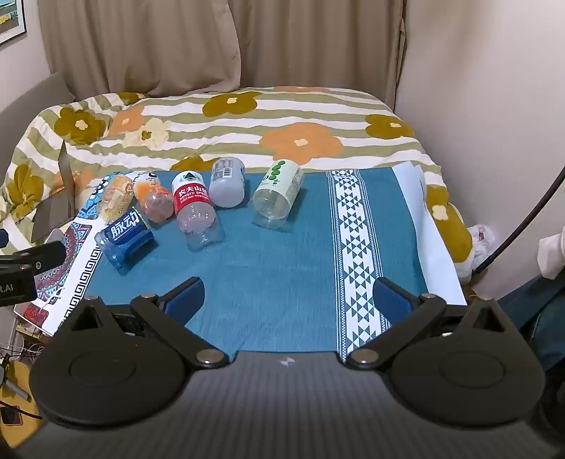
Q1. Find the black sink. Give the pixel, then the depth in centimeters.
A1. I can't answer that: there isn't a black sink in the photo.

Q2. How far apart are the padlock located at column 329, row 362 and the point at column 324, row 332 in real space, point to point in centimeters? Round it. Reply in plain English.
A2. This photo doesn't show any padlock.

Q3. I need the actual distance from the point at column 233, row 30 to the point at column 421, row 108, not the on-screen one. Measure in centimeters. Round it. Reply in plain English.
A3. 98 cm or so.

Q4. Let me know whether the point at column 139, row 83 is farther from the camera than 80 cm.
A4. Yes

